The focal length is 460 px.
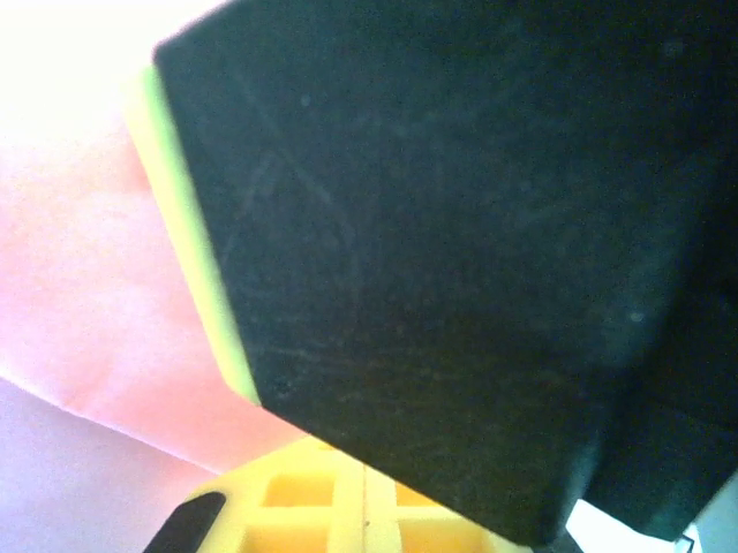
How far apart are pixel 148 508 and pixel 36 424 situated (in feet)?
0.084

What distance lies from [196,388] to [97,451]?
0.017 m

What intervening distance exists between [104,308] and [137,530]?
0.135ft

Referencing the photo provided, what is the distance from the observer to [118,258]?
67mm

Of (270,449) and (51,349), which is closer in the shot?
(51,349)

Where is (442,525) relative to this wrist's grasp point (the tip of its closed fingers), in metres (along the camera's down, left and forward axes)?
(-0.002, -0.010, -0.035)

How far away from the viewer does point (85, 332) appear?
67 mm

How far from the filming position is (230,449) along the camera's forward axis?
0.286 feet

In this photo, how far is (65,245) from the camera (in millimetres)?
62

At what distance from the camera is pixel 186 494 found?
83 millimetres

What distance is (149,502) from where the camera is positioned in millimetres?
79

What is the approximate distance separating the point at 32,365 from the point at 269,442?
46 millimetres

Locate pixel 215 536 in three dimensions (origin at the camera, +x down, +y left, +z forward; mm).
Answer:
(31, 18, 55)

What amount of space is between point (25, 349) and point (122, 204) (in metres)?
0.024

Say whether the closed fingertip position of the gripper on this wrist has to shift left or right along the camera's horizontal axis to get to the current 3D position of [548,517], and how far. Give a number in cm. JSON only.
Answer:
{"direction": "right", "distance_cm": 1.8}

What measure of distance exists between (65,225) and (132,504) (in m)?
0.048

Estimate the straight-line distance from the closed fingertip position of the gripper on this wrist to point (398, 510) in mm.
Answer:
34

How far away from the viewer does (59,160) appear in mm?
60

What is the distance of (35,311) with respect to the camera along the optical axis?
62mm

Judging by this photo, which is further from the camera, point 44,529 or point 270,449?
point 270,449

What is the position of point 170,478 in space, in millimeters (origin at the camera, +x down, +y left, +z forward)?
(35, 34, 80)

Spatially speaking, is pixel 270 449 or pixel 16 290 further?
pixel 270 449

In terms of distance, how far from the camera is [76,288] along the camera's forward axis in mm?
65

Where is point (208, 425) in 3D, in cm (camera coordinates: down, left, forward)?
(2.7, 2.8, 8.3)
